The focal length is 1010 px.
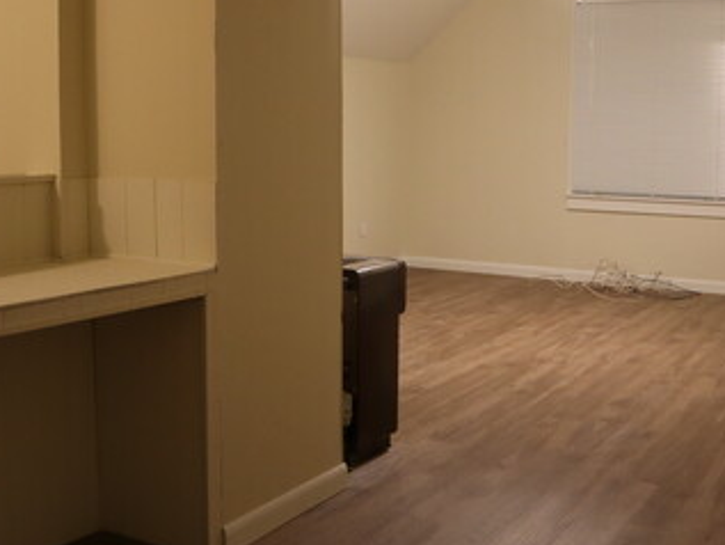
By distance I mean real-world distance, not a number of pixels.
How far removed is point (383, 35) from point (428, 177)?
1.39m

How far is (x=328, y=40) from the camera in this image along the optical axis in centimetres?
329

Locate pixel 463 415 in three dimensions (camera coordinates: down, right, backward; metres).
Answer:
(0.63, 0.44, -4.50)

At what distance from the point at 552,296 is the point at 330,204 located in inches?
171

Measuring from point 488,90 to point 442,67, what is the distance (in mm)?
461

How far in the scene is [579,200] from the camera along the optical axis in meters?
8.01

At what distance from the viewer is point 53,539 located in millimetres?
3053

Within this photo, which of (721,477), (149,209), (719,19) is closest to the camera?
(149,209)

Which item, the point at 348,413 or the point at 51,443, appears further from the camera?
the point at 348,413

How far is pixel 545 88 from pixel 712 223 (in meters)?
1.67

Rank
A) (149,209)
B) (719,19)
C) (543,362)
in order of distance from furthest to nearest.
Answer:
(719,19)
(543,362)
(149,209)

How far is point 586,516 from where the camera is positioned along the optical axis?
3.38 metres

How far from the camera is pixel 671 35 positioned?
7.49 m

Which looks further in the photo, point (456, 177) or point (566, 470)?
point (456, 177)

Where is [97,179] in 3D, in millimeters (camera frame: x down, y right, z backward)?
(-284, -811, -3054)

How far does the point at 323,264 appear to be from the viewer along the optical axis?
338 cm

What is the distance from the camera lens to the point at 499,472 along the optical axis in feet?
12.4

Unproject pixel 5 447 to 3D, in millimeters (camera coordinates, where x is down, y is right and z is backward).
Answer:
(494, -1012, -2870)

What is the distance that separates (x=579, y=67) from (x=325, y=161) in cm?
505

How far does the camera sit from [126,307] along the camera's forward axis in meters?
2.61

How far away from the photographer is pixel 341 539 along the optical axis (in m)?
3.18

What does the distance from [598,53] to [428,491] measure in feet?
16.8

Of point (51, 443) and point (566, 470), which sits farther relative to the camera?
point (566, 470)
